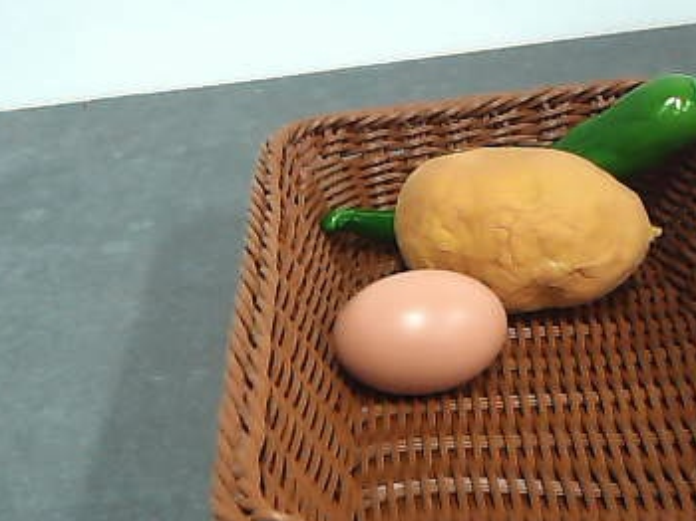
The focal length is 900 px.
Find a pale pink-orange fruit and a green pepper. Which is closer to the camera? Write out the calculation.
Pale pink-orange fruit: pixel (418, 329), depth ~ 30.1 cm
Green pepper: pixel (637, 126), depth ~ 36.4 cm
Comparison: 30.1 < 36.4
Closer: pale pink-orange fruit
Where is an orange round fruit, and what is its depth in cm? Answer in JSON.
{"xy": [527, 223], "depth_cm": 32.1}
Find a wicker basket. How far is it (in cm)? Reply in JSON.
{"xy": [295, 466], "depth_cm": 25.5}
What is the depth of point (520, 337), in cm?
34.6
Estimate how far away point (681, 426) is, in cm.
29.7
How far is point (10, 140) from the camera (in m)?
0.669
